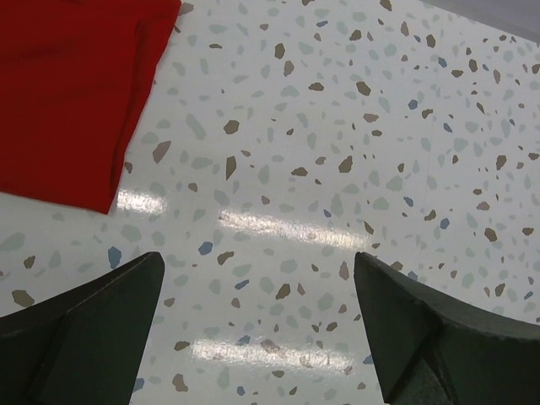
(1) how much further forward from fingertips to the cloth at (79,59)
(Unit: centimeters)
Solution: The cloth at (79,59): 23 centimeters.
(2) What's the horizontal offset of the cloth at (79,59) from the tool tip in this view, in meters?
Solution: Maybe 0.18 meters left.
